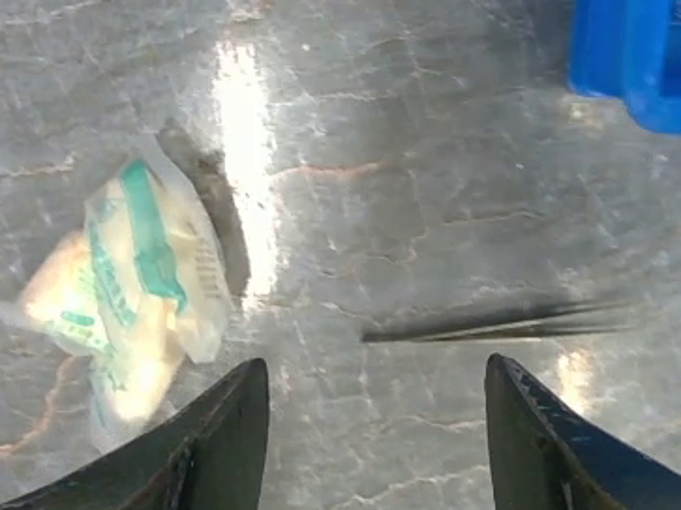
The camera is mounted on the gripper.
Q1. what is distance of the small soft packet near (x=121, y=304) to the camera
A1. 0.263m.

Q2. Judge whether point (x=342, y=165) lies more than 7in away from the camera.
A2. Yes.

